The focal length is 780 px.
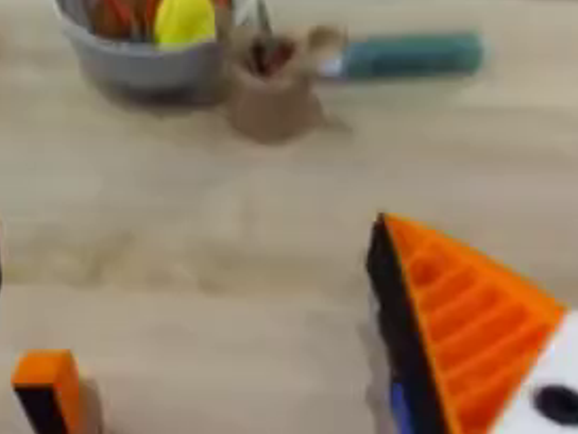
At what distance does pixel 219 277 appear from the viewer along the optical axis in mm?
491

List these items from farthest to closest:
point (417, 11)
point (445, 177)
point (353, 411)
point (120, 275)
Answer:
point (417, 11)
point (445, 177)
point (120, 275)
point (353, 411)

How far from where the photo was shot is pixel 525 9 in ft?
2.259

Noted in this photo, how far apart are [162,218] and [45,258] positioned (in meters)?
0.082

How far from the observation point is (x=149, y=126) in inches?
22.23

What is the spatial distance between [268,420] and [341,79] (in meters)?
0.284

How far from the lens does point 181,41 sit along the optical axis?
553 millimetres

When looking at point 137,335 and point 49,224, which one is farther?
point 49,224

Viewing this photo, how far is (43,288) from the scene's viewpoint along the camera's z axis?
18.63 inches

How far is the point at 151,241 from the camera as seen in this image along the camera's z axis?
1.650ft

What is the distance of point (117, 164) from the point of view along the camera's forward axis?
0.540 metres

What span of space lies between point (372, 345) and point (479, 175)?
0.527 ft

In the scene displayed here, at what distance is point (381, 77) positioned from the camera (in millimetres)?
617

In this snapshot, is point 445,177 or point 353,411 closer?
point 353,411

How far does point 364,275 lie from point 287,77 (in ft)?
0.456

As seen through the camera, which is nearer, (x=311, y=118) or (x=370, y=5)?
(x=311, y=118)

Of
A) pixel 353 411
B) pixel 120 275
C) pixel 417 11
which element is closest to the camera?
pixel 353 411

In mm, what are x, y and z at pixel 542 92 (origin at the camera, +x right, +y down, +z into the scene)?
(190, -95, 624)

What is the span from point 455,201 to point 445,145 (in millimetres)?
52

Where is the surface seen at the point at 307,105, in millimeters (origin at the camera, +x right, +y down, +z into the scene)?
(12, -79, 558)

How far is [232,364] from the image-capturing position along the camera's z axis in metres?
0.457

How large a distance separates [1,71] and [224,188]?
213mm

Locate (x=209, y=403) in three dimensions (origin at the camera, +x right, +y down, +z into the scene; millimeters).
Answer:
(-45, 105, 441)
